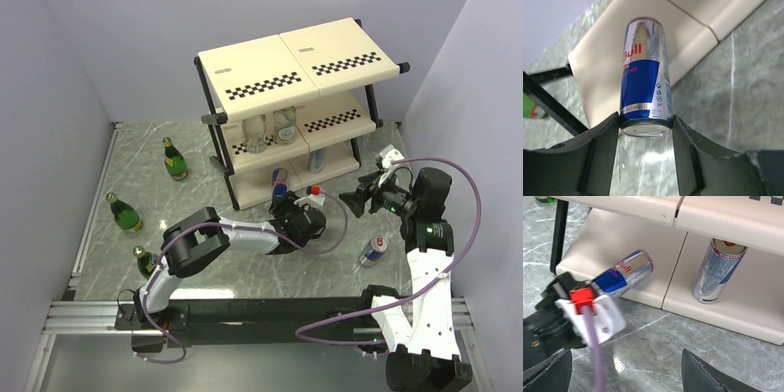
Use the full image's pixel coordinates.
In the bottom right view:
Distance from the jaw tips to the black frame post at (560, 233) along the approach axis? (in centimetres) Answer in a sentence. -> For the fingertips to be even with the black frame post at (560, 233), the arm must advance 35.5 centimetres.
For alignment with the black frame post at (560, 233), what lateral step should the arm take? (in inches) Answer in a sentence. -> The left/right gap between the gripper fingers and the black frame post at (560, 233) measures 5.7 inches to the left.
